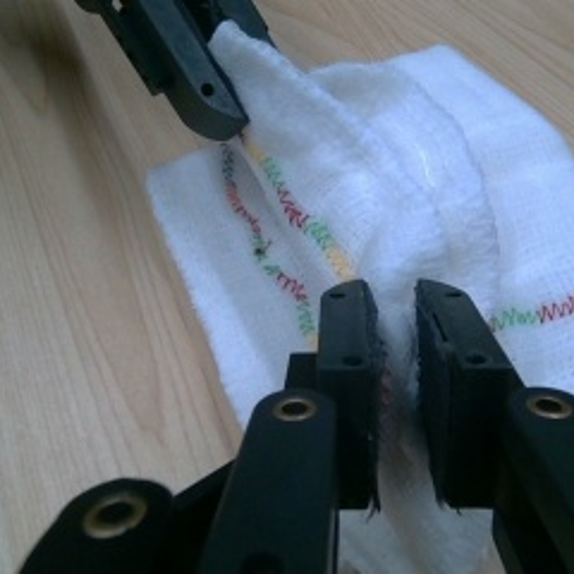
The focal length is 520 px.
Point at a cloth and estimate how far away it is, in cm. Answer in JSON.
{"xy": [417, 194], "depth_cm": 10.1}
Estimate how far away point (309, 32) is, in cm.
24.1
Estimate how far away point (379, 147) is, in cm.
10.4
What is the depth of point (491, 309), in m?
0.109
